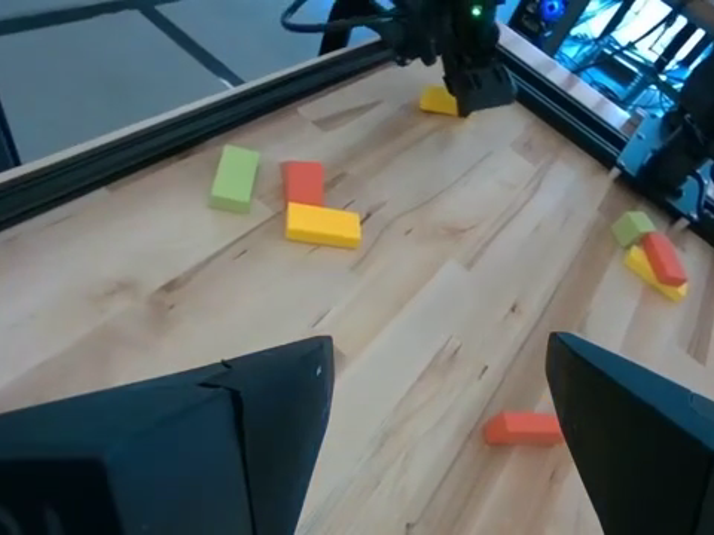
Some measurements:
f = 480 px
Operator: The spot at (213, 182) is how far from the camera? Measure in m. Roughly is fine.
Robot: ~0.41 meters.
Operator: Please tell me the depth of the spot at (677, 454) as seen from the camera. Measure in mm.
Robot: ~60 millimeters.
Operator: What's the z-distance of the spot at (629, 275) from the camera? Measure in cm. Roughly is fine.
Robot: ~50 centimeters.
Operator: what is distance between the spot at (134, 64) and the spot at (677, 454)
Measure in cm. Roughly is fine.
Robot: ~202 centimeters.
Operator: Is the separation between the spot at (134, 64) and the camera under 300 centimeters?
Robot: Yes.
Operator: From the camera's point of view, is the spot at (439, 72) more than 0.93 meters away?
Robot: No.
